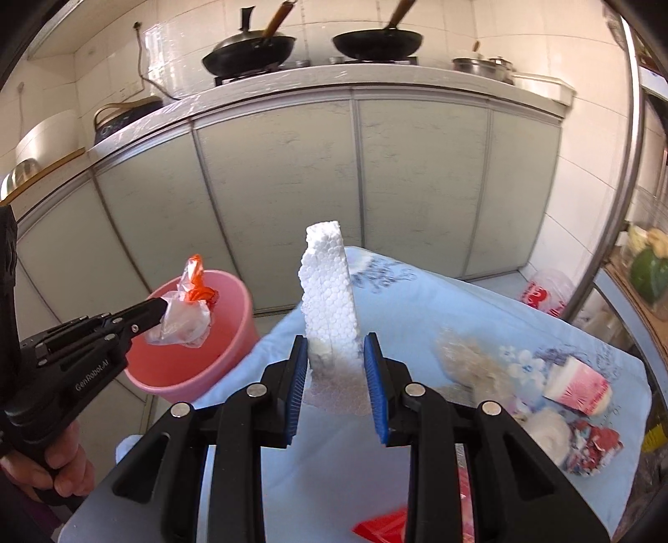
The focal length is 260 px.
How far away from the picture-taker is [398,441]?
0.208 feet

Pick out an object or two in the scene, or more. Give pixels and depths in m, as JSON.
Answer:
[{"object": "white foam strip", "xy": [329, 296], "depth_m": 0.131}, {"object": "bag", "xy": [188, 311], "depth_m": 0.163}, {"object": "pink bucket", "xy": [183, 367], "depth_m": 0.407}]

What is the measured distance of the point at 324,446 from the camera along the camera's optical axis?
0.635 ft

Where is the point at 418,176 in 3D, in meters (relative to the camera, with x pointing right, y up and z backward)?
(0.229, 0.275, -0.643)

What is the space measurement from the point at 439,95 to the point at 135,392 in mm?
1230

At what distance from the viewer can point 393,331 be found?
0.928 ft

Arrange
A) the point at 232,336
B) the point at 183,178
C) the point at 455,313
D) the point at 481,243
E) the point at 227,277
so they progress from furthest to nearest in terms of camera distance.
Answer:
1. the point at 481,243
2. the point at 183,178
3. the point at 232,336
4. the point at 227,277
5. the point at 455,313

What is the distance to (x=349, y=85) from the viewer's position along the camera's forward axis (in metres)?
0.473

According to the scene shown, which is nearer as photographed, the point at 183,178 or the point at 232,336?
the point at 232,336

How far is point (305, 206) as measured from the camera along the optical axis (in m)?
0.668

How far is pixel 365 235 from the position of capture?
0.751m

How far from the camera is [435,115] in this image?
53.2 centimetres

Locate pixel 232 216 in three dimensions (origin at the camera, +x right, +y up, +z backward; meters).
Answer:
(-0.282, 0.162, -0.655)

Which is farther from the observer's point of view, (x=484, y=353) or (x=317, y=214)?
(x=317, y=214)

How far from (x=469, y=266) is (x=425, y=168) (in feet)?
1.490

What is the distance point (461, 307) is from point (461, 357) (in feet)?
0.308

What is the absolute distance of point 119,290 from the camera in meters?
0.602

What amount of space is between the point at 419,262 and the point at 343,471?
2.488ft
